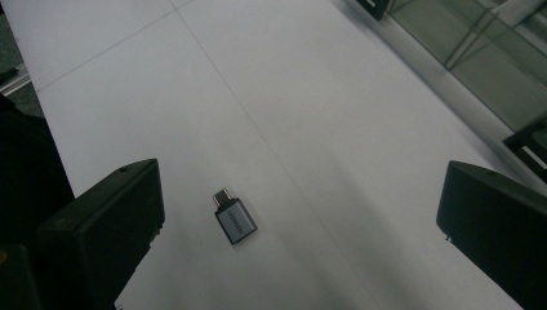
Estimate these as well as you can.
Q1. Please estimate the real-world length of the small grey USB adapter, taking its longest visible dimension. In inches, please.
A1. 1

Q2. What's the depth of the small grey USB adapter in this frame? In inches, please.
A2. 5

